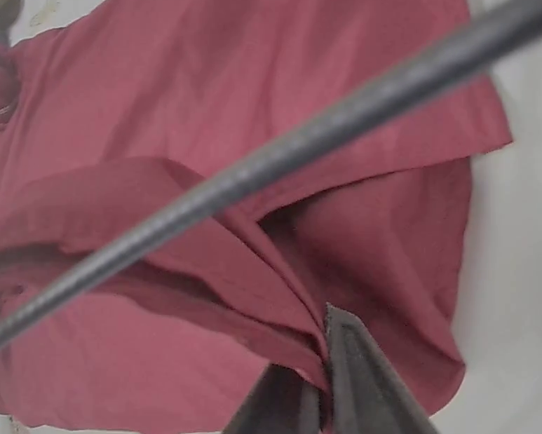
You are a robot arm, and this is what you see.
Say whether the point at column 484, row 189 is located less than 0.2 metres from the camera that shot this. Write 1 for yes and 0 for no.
1
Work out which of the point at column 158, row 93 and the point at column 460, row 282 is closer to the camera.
The point at column 460, row 282
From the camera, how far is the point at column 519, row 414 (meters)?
0.101 metres
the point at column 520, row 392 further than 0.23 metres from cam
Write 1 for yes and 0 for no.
0
